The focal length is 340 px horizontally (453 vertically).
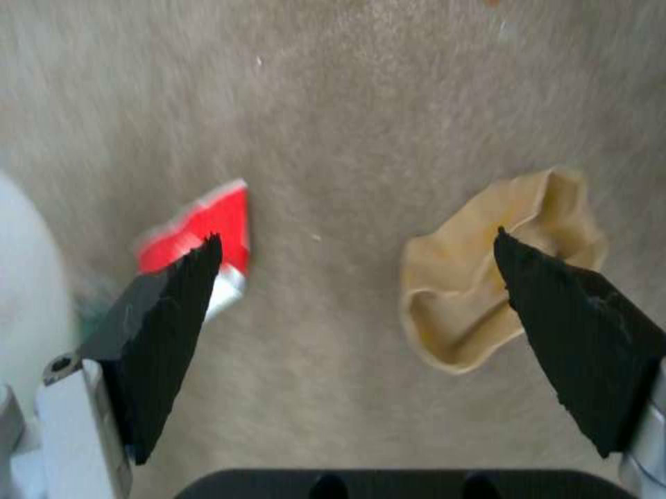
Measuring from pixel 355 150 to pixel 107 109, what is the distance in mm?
356

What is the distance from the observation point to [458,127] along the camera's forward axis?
0.382m

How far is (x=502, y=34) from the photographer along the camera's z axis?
38.1cm

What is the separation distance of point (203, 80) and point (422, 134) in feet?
0.963

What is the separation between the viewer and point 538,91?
1.208ft

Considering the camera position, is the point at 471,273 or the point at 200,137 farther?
the point at 200,137

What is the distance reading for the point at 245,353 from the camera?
41.2cm

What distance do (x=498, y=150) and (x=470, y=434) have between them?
0.232 m

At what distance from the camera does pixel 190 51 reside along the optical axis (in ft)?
1.516

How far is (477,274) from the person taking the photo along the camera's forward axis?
1.086ft

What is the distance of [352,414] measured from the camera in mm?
379

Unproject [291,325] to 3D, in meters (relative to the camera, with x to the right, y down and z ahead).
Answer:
(-0.050, 0.066, 0.403)

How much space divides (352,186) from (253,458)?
270mm

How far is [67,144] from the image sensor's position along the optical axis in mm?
480

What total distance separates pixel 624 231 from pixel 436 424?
0.242 meters

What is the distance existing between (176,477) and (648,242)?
0.569 meters

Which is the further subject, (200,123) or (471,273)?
(200,123)

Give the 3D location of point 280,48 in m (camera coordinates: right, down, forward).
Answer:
(-0.067, -0.195, 0.434)

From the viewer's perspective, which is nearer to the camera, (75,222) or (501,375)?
(501,375)

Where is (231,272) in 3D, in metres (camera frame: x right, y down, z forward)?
(-0.126, 0.020, 0.420)

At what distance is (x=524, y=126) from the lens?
14.49 inches
